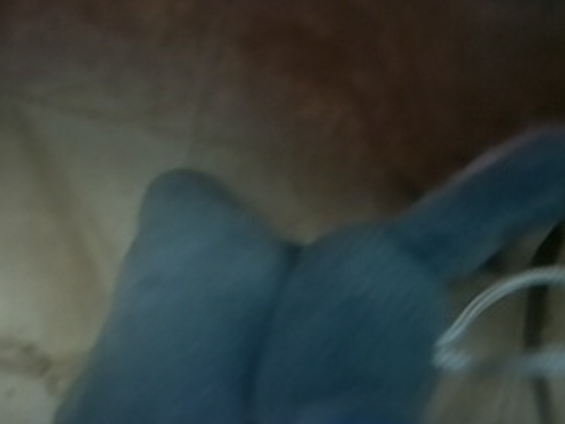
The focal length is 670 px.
Operator: camera to the surface at (71, 398) distance pls
(in metres) Answer in JSON.
Robot: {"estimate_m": 0.103}
Operator: The surface at (151, 366) closer than the surface at (308, 163)? Answer in JSON.
Robot: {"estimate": true}
Operator: Let me check the distance from the surface at (250, 296) to the surface at (151, 366). (in metres) Answer in JSON.
Robot: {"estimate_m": 0.018}
Operator: What distance is there between the surface at (308, 163) and the surface at (499, 187), in metres? Answer in JSON.
Robot: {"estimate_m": 0.056}
